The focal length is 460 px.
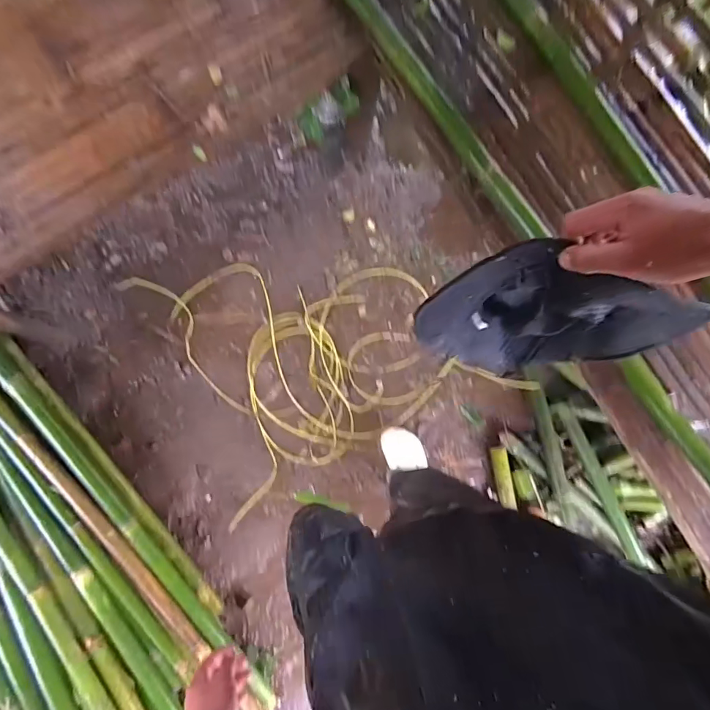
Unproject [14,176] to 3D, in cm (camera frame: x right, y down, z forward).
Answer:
(-75.0, -39.0, 98.6)

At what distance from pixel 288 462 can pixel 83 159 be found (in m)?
0.943

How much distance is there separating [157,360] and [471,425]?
1.017 meters

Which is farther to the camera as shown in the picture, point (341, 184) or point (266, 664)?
point (341, 184)

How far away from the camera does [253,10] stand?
1047mm

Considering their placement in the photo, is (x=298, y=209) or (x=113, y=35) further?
(x=298, y=209)

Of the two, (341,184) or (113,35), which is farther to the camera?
(341,184)

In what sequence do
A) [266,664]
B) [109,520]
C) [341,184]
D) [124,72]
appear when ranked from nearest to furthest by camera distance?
[124,72] → [109,520] → [266,664] → [341,184]

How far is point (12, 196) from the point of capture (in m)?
0.979

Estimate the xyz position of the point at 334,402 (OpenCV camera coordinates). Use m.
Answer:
(-0.066, 0.152, 1.431)

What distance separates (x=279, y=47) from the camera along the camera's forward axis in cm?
103.5

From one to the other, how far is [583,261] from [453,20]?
902mm

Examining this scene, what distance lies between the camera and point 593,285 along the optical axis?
1.452 ft

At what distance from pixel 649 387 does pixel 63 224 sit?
4.138ft

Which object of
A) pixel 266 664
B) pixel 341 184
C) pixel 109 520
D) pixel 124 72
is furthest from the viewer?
pixel 341 184

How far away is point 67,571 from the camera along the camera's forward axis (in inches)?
44.26

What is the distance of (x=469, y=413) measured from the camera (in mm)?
1464

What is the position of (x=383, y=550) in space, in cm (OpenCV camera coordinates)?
(3.5, 24.2, 55.5)

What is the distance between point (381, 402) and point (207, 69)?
972mm

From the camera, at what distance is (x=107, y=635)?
3.704 ft

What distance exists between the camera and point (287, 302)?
1.465 m

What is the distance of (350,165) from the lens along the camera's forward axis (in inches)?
60.81

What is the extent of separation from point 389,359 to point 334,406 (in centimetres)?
22.8
